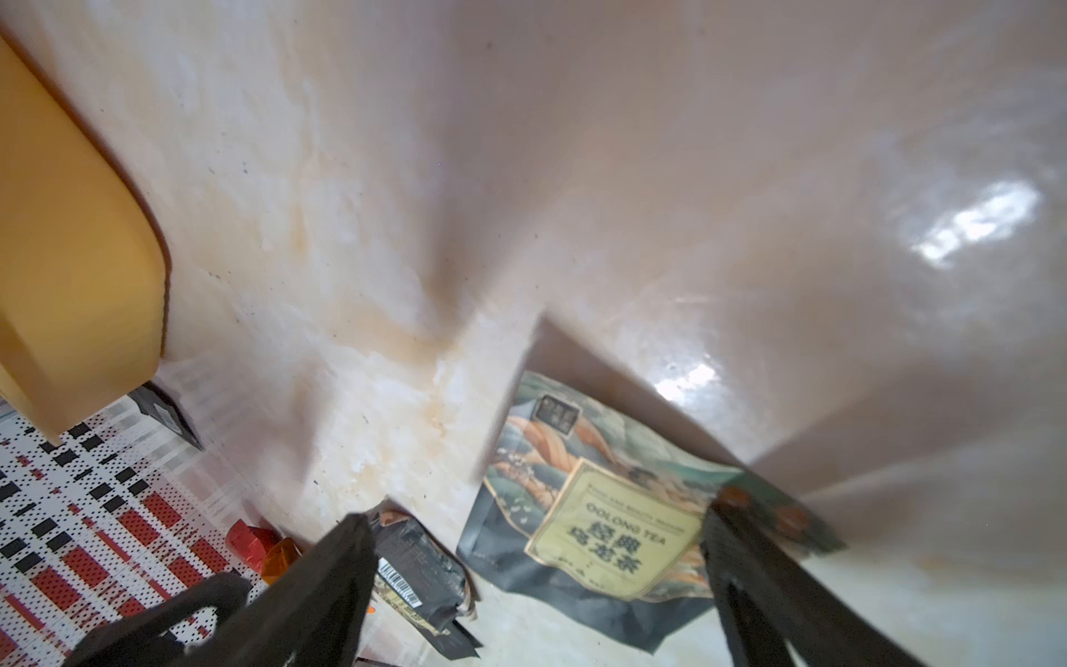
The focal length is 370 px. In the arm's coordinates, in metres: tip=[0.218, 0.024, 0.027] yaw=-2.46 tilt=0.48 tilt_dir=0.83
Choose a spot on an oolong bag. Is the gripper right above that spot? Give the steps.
Oolong bag: at (595, 520)
Going straight down, the gripper lands at: (566, 484)
Offset right in the picture ≈ 0.010 m
Offset up in the picture ≈ -0.010 m
Picture right, in the arm's axes = (cos(yaw), sin(yaw)) = (cos(-2.46), sin(-2.46)) = (-0.777, -0.630)
Picture up, in the arm's axes = (-sin(yaw), cos(yaw)) = (0.630, -0.777)
Move = offset right × picture right + offset up × picture up = 0.010 × (-0.777, -0.630) + (-0.010) × (0.630, -0.777) = (-0.014, 0.001) m
New position = tip + move = (0.218, 0.024) + (-0.014, 0.001) = (0.204, 0.025) m
Distance to move = √((-0.014)² + 0.001²) = 0.014 m
Lined up (within 0.02 m)? 0.014 < 0.02, so yes
